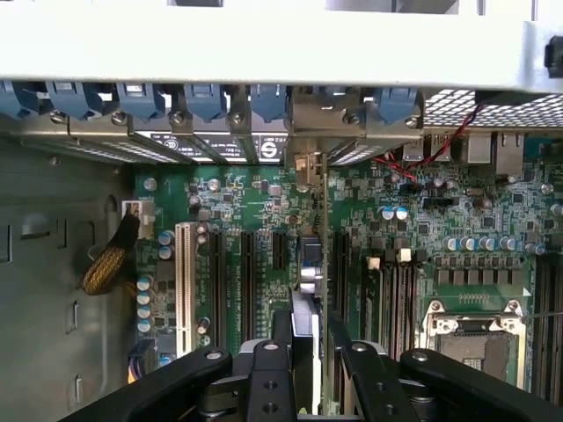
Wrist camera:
**Question:** Could you estimate how far the gpu seen at 323,265 is from the camera? A rough figure will do.
**Answer:** 146 millimeters

**Question:** How far is pixel 328,77 from where the picture was taken? A rough figure will do.
**Answer:** 78 millimeters

**Question:** is pixel 554,230 behind pixel 90,172 depth-wise
**Answer:** yes

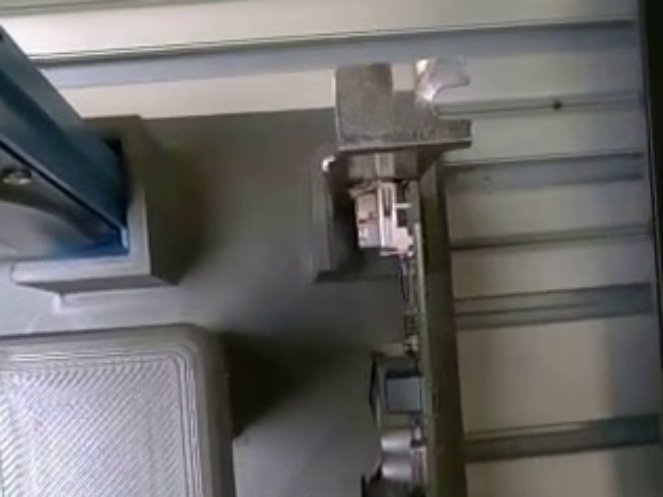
**Question:** Could you estimate how far the thin green gpu seen at 426,464 is from the camera? A rough figure will do.
**Answer:** 155 millimeters

**Question:** How far is pixel 319,303 from where the picture was taken? A rough figure will do.
**Answer:** 237 millimeters

**Question:** is pixel 401,474 behind pixel 194,196 depth-wise
**Answer:** no

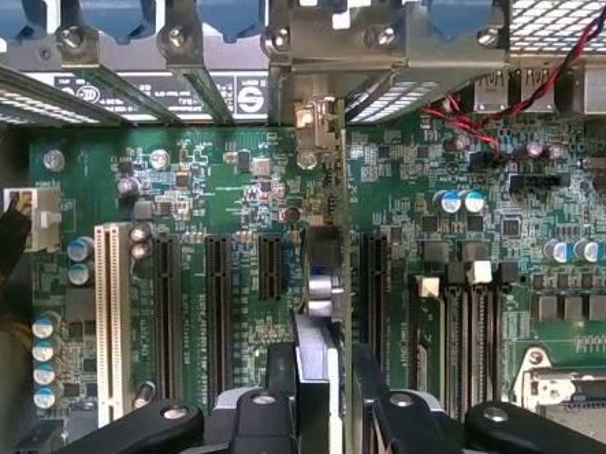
**Question:** Could you estimate how far the green motherboard seen at 214,168 is from the camera? A rough figure will do.
**Answer:** 212 millimeters

**Question:** How far is pixel 40,115 from where the picture was taken? A rough figure will do.
**Answer:** 170 millimeters

**Question:** is pixel 375,315 behind pixel 18,64 depth-wise
**Answer:** yes

